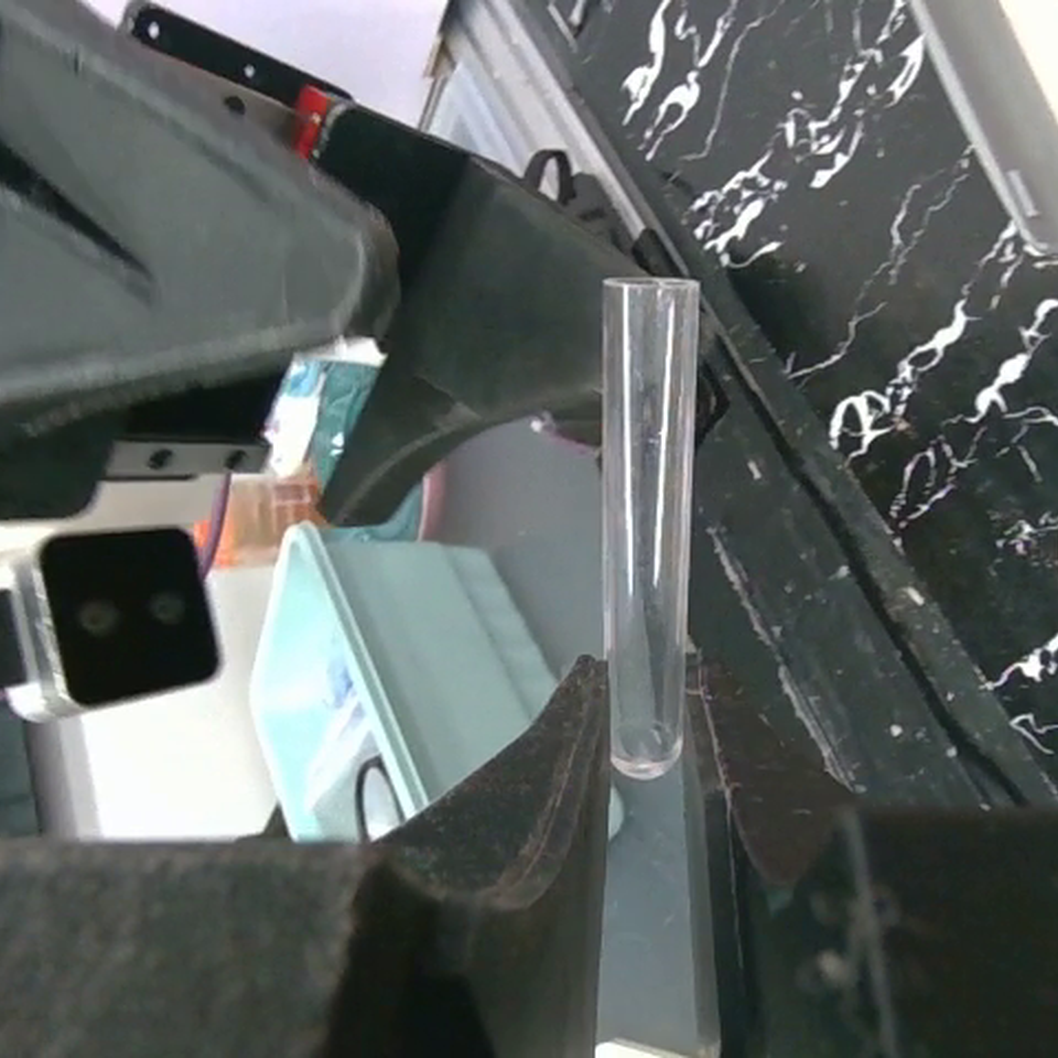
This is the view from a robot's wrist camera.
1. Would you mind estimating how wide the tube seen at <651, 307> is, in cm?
1.2 centimetres
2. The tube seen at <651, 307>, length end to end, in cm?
7.2 centimetres
